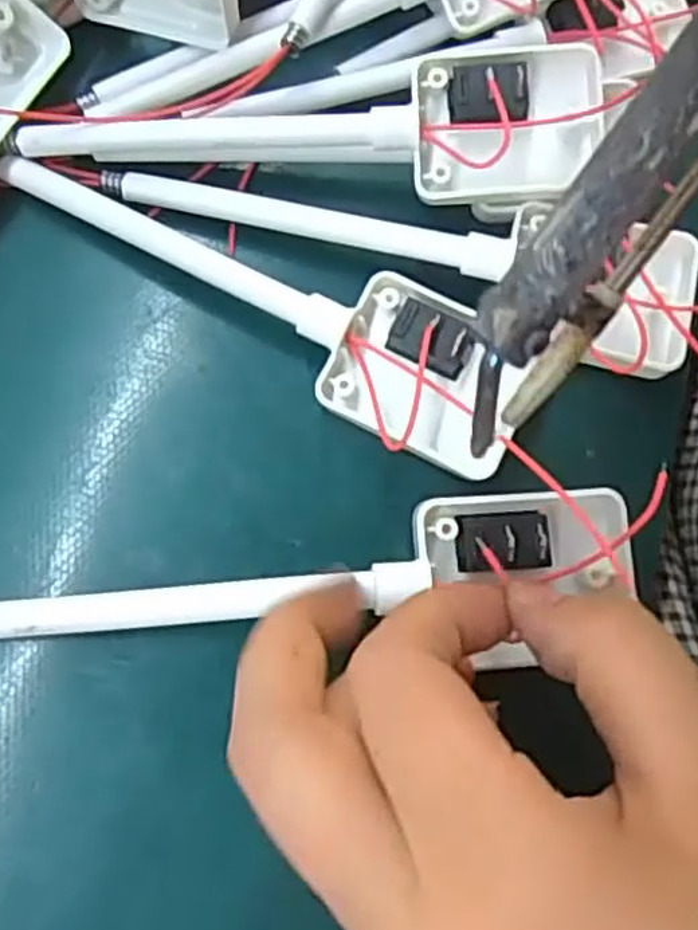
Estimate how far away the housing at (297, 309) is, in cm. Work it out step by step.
Edge pixels: (0, 162), (473, 400)
True span ≈ 13.4 cm
Span in pixels = sqrt((473 - 0)^2 + (400 - 162)^2) = 530 px
Focal length ≈ 870 px
Depth = focal length * true span / span in pixels = 870 * 13.4 / 530 = 22.0 cm
